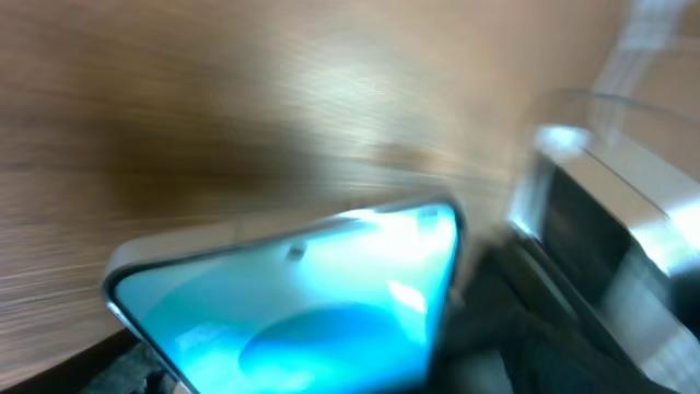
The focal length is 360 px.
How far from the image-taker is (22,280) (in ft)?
0.340

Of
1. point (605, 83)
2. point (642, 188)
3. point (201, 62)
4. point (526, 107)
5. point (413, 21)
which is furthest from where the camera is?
point (605, 83)

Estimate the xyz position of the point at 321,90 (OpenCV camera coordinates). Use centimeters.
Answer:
(-1.4, -4.9, 16.1)

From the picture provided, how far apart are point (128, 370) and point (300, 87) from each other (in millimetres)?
118

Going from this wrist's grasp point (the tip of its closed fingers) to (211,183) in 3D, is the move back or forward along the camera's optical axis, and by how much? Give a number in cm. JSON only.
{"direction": "forward", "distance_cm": 4.3}

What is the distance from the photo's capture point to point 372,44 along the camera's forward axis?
0.574 feet

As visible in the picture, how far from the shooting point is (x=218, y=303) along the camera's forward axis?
0.238 ft

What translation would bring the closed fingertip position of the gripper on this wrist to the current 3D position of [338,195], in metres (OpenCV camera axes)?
(-0.006, -0.035, 0.108)

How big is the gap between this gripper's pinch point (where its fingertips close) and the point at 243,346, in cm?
2.8

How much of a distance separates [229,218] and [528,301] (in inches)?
4.84

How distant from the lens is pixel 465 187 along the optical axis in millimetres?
356

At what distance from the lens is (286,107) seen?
0.494 ft

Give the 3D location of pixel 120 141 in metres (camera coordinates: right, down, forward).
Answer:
(-0.071, -0.017, 0.108)

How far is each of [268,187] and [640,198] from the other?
0.133 meters

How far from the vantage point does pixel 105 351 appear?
2.61 inches

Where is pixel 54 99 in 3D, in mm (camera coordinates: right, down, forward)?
(-79, -26, 93)

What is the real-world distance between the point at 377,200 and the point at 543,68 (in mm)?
290

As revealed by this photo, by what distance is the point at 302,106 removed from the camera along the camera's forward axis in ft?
0.515

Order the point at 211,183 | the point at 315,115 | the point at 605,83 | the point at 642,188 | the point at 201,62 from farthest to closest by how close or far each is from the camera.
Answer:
the point at 605,83 > the point at 315,115 > the point at 211,183 > the point at 201,62 > the point at 642,188

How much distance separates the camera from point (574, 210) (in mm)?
112

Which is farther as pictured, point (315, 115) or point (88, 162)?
point (315, 115)

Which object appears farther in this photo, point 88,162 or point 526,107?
point 526,107

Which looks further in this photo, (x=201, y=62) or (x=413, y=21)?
(x=413, y=21)

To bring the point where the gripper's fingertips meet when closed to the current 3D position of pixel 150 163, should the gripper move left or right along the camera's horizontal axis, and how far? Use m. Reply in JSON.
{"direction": "left", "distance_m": 0.066}

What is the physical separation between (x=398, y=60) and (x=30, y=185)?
16.7 cm

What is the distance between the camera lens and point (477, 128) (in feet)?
1.046

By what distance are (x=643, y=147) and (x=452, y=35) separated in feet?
2.588
